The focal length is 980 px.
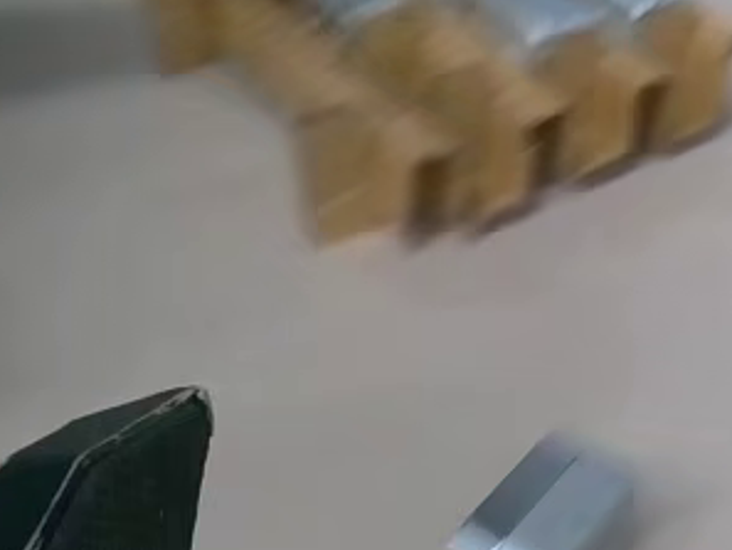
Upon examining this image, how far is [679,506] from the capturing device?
0.784ft

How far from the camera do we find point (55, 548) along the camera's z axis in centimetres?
6.8

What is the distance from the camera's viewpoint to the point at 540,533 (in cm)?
19.8

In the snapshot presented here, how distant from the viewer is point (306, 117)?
33.4 centimetres

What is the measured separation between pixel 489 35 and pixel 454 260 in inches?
3.45

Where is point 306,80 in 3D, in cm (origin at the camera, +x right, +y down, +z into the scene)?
(-2.0, -6.8, 35.5)

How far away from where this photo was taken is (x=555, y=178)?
1.194 feet

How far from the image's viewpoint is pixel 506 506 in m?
0.204

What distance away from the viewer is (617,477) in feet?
0.680

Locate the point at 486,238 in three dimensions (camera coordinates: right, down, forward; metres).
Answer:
(0.042, -0.013, 0.339)

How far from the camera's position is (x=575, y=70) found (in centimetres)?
34.0

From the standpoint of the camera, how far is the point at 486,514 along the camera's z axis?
0.203 metres

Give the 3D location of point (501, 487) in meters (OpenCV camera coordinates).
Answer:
(0.030, 0.046, 0.208)
